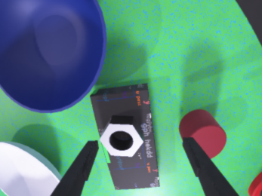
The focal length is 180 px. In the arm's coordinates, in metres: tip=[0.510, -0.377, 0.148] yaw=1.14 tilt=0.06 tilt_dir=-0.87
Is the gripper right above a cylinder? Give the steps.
Cylinder: pixel (204, 131)
Where the gripper would land: (140, 112)
Offset right in the picture ≈ 0.063 m
Offset up in the picture ≈ -0.016 m
Picture right, in the arm's axes = (cos(yaw), sin(yaw)) = (cos(1.14), sin(1.14)) = (0.418, 0.909)
Picture up, in the arm's axes = (-sin(yaw), cos(yaw)) = (-0.909, 0.418)
Move = offset right × picture right + offset up × picture up = 0.063 × (0.418, 0.909) + (-0.016) × (-0.909, 0.418) = (0.041, 0.051) m
Goal = tip + move = (0.510, -0.377) + (0.041, 0.051) = (0.551, -0.326) m
Length of the move = √(0.041² + 0.051²) = 0.065 m
Lined up (within 0.02 m)? 0.065 ≥ 0.02, so no
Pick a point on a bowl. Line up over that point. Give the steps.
Bowl: pixel (46, 41)
Where the gripper would land: (140, 112)
Offset right in the picture ≈ -0.108 m
Offset up in the picture ≈ 0.080 m
Picture right, in the arm's axes = (cos(yaw), sin(yaw)) = (cos(1.14), sin(1.14)) = (0.418, 0.909)
Picture up, in the arm's axes = (-sin(yaw), cos(yaw)) = (-0.909, 0.418)
Move = offset right × picture right + offset up × picture up = -0.108 × (0.418, 0.909) + 0.080 × (-0.909, 0.418) = (-0.118, -0.065) m
Goal = tip + move = (0.510, -0.377) + (-0.118, -0.065) = (0.392, -0.442) m
Length of the move = √((-0.118)² + (-0.065)²) = 0.135 m
Already lined up (within 0.02 m)? 0.135 ≥ 0.02, so no
